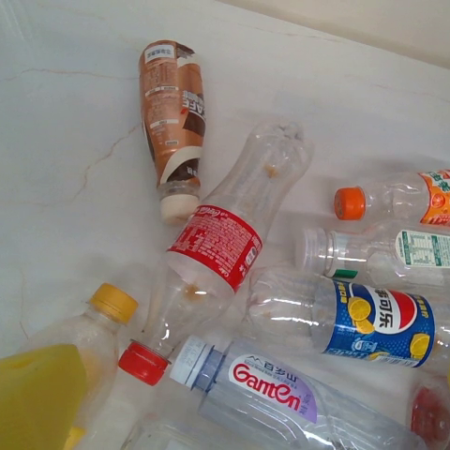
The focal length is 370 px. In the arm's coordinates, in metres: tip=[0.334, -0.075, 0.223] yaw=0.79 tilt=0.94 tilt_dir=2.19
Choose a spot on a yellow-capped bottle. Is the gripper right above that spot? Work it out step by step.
Yellow-capped bottle: at (92, 330)
Spot straight below the gripper: (210, 392)
Gap right in the image ~ -0.079 m
Gap up in the image ~ 0.037 m
Image right, in the arm's axes = (cos(yaw), sin(yaw)) = (cos(0.79), sin(0.79)) = (0.704, 0.710)
Image up, in the arm's axes = (-sin(yaw), cos(yaw)) = (-0.710, 0.704)
Move = gap right * image right + gap up * image up = -0.079 * (0.704, 0.710) + 0.037 * (-0.710, 0.704) = (-0.082, -0.030) m
New position = tip + move = (0.334, -0.075) + (-0.082, -0.030) = (0.252, -0.105) m
Length of the move = sqrt((-0.082)**2 + (-0.030)**2) = 0.087 m
Lined up (within 0.02 m)? 0.087 >= 0.02, so no
